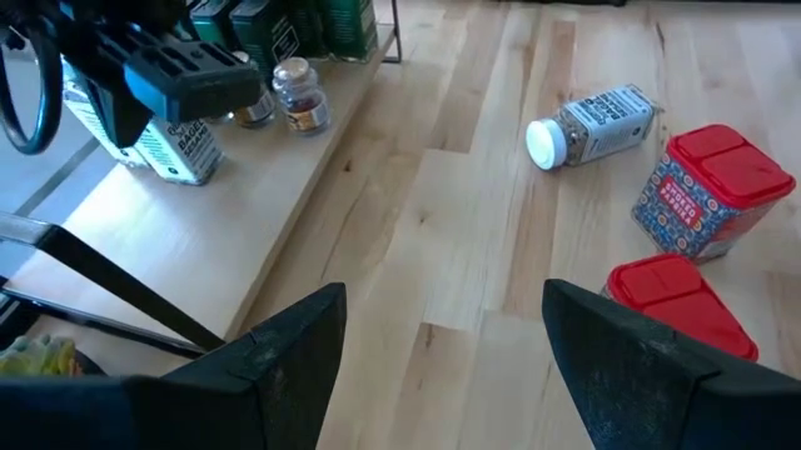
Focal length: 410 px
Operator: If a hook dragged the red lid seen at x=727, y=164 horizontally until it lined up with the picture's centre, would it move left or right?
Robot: Left.
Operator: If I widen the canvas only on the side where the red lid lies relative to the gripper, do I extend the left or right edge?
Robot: Right.
